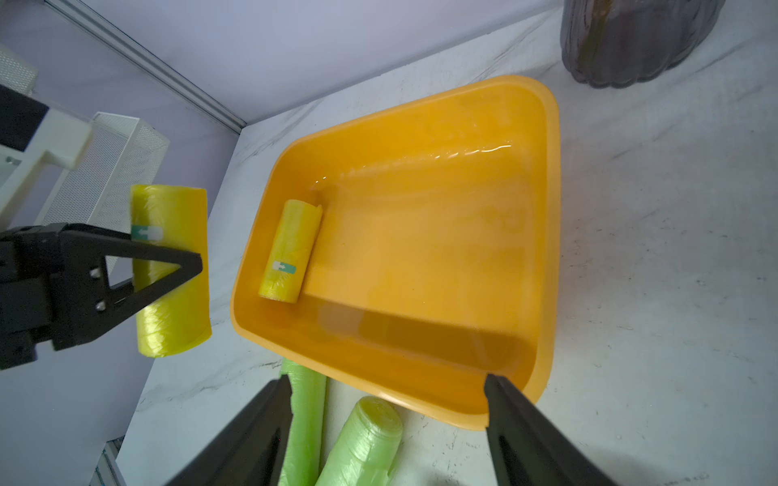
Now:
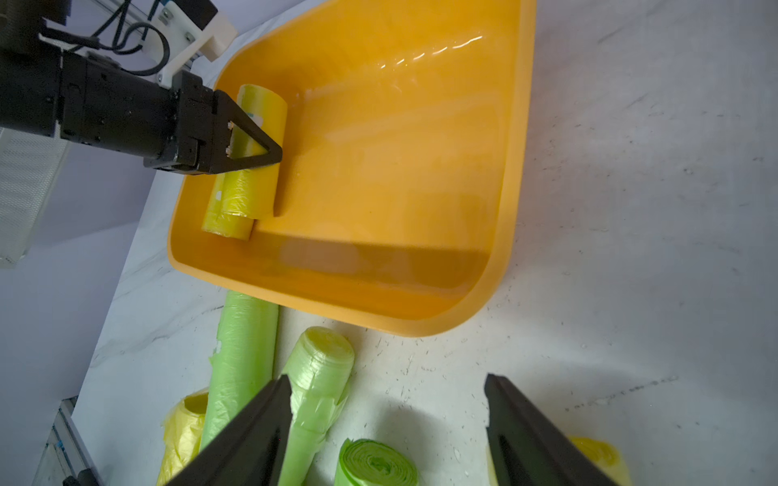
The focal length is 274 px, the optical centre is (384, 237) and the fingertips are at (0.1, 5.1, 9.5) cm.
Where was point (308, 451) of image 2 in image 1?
out of view
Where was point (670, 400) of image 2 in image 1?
out of view
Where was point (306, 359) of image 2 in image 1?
[363, 431]
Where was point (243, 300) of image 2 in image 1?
[298, 366]
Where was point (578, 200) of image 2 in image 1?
[604, 298]
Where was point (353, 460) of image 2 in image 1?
out of view
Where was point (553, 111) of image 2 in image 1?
[576, 214]
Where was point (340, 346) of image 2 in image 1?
[390, 418]
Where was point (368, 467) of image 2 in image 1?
out of view
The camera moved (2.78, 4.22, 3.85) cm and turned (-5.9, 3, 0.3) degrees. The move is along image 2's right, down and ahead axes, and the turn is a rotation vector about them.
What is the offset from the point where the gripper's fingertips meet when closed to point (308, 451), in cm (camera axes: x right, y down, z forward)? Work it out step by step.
Match in image 1: out of view, so can't triangulate
Depth by eye: about 20.3 cm
Right of the camera: about -5.6 cm
Down from the camera: about 14.9 cm
Offset = (right, down, depth) - fingertips = (-5.6, 14.9, 20.3) - (0.1, 5.1, 9.5) = (-5.7, 9.8, 10.8) cm
Would the fingertips close on that exact spot? no
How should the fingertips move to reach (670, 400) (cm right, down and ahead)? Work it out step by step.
Match in image 1: out of view, so can't triangulate
Depth by eye: about 13.6 cm
Right of the camera: about 14.3 cm
Down from the camera: about 7.6 cm
Offset = (right, down, depth) - fingertips = (14.3, 7.6, 13.6) - (0.1, 5.1, 9.5) = (14.2, 2.5, 4.1) cm
Would the fingertips close on that exact spot? no
